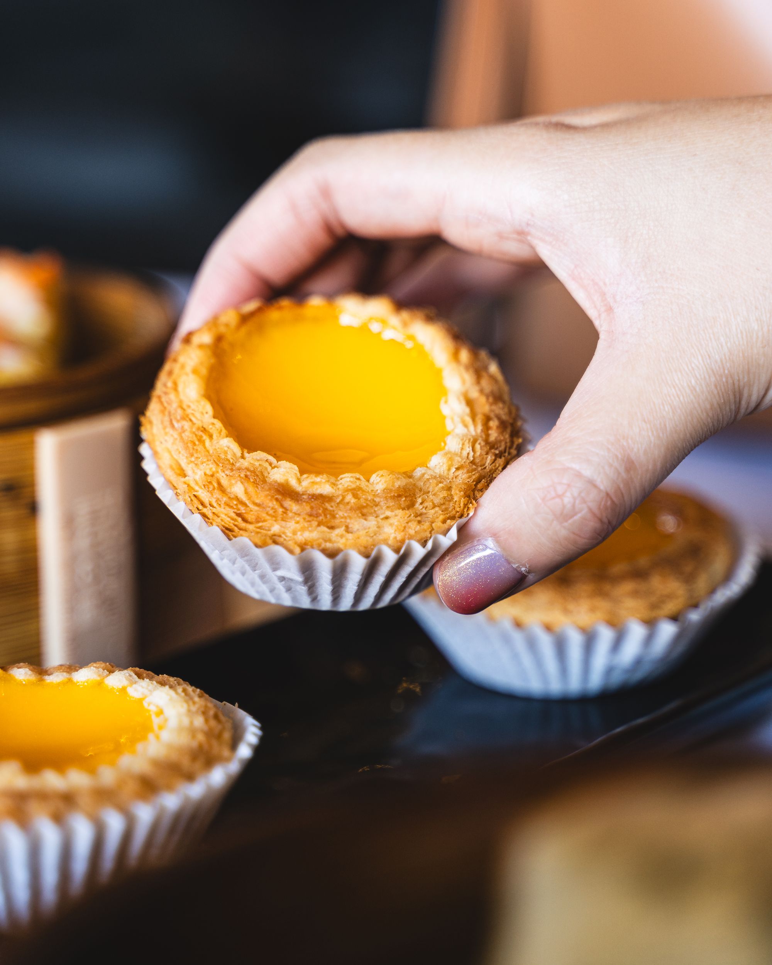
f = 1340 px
(1) What's the depth of the white paper cupcake liner at (576, 647) in this frame?
Solution: 10.5 inches
(2) what's the real distance the white paper cupcake liner at (576, 647) to the spot at (726, 721)
Solution: 1.4 inches
(3) Quick one: depth of the spot at (79, 612)?
Solution: 9.8 inches
